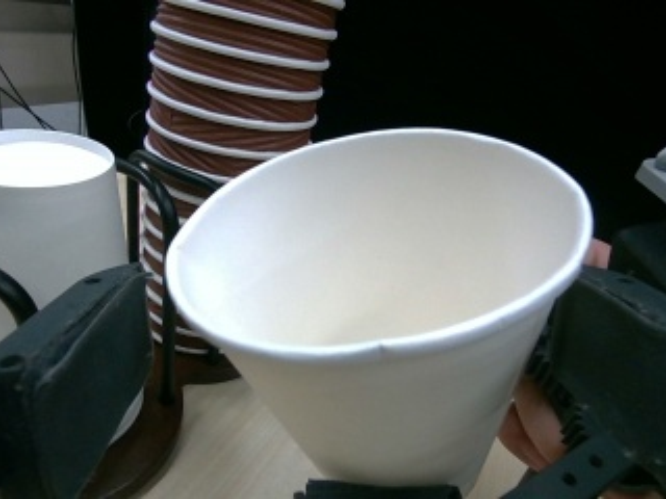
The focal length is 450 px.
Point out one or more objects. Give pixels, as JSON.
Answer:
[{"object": "black wire holder", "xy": [157, 192]}]

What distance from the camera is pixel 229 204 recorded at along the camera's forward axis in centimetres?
11.1

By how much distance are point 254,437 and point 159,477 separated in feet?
0.17

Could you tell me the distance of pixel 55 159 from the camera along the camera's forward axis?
0.523 feet

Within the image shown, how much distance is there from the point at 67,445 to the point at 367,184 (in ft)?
0.30

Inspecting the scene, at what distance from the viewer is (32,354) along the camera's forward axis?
6.0 centimetres

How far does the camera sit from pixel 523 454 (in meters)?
0.17

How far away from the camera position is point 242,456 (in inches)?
9.21

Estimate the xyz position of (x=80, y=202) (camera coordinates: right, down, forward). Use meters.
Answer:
(-0.087, -0.016, 0.151)

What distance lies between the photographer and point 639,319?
0.07 metres

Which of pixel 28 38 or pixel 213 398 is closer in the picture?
pixel 213 398

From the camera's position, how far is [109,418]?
0.250 ft

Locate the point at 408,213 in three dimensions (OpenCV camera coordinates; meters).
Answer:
(0.021, -0.010, 0.128)

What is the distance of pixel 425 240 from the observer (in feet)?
0.40

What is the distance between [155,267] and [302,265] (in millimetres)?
151

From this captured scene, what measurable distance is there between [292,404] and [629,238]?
0.338ft

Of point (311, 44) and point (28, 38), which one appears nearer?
point (311, 44)

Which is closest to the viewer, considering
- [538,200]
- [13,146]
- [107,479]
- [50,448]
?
[50,448]
